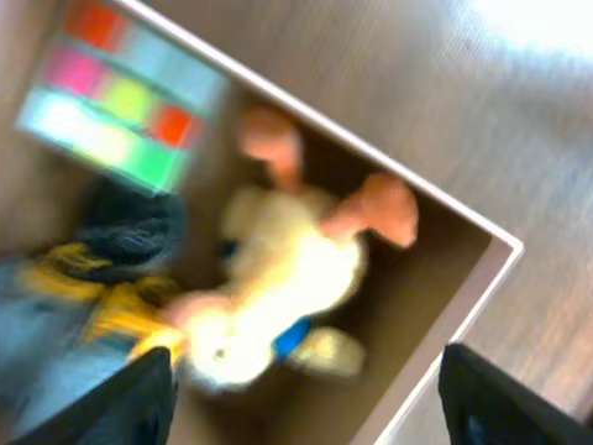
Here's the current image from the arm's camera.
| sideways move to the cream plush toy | left: 0.3 inches |
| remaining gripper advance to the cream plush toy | 3.1 inches |
